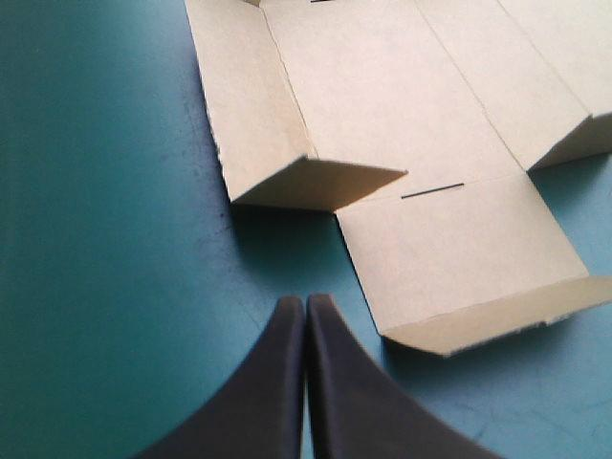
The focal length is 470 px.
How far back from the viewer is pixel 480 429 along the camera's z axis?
0.315 meters

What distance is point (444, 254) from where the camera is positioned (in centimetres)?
37.9

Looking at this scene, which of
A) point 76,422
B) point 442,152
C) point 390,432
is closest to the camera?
point 390,432

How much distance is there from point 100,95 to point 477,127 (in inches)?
13.90

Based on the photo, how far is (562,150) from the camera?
412mm

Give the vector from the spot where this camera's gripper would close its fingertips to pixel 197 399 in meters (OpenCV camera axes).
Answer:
(-0.070, 0.095, 0.191)

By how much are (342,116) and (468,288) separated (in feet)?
0.629

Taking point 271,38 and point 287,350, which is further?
point 271,38

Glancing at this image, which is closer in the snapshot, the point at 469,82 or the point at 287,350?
the point at 287,350

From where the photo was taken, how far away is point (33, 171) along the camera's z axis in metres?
0.390

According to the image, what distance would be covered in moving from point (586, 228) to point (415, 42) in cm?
25.3

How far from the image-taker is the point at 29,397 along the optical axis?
0.998 feet

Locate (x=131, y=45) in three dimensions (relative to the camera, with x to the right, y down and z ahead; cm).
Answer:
(-16.9, -15.9, 47.3)

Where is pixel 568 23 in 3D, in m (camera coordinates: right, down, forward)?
(0.309, -0.212, 0.555)

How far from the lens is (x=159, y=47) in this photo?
0.475 m

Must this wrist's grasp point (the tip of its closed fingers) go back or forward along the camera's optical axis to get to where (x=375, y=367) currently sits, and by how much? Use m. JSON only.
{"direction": "back", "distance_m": 0.036}

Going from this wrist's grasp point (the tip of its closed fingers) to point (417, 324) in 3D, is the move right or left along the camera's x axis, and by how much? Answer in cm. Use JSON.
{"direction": "right", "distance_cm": 8.2}

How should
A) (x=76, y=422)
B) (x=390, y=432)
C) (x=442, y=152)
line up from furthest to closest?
(x=442, y=152)
(x=76, y=422)
(x=390, y=432)

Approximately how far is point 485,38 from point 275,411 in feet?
1.788

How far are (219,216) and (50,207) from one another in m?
0.131

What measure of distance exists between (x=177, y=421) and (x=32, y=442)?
8.6cm

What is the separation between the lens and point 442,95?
1.557ft

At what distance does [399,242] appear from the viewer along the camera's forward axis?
1.251 feet

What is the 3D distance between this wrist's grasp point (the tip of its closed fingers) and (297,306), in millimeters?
14

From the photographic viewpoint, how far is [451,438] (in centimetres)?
6.2

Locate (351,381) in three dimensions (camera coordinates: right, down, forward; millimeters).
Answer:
(8, 29, 79)
